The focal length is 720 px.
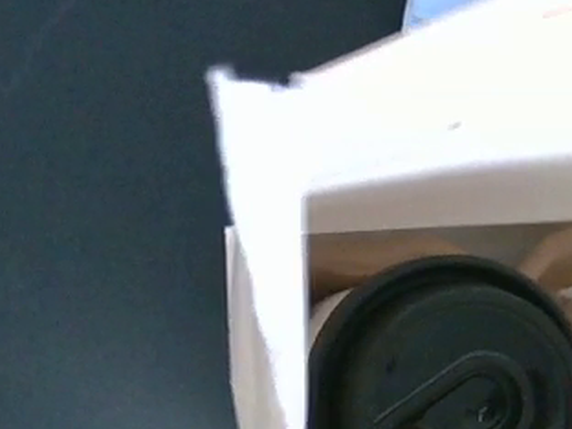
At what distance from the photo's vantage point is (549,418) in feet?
0.651

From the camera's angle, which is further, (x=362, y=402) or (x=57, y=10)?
(x=57, y=10)

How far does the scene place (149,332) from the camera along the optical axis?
313mm

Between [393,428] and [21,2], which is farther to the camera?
[21,2]

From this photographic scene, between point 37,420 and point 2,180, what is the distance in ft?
0.343

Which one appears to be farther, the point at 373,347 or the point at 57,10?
the point at 57,10

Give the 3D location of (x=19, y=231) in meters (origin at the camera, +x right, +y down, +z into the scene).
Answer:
(-0.115, 0.008, 0.311)

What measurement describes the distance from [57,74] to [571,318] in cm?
25.2

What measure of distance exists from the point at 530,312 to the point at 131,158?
0.617 feet

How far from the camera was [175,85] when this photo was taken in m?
0.324

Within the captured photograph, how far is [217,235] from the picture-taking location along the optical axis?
0.319m

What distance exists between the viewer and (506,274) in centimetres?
20.6

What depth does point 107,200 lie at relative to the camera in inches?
12.44

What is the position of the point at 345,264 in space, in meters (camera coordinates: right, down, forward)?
(0.023, 0.019, 0.272)

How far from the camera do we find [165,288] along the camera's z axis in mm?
315

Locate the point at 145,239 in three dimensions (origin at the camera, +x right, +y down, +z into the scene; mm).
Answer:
(-61, 11, 316)

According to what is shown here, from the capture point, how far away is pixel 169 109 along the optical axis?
1.059ft

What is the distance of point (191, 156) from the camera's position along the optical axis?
0.322 metres

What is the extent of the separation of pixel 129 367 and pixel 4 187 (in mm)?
94

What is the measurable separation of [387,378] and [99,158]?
17.9 centimetres
